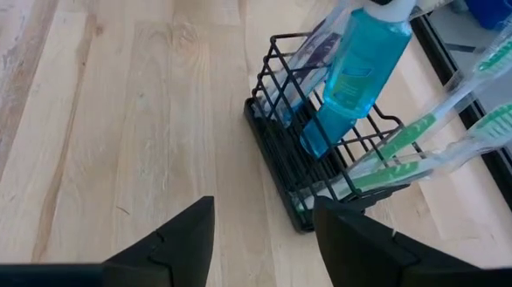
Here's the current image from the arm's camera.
up or down in the image to move the gripper away from the toothbrush near <490, 133>?
A. up
B. down
B
If the robot picked up the white cap near <379, 13>, which horizontal direction would it need to carry it to reach the toothbrush near <490, 133>?
A. right
B. left
A
with the toothbrush near <490, 133> as reference, is the white cap near <379, 13> up or down in the image
A. up
B. down
A
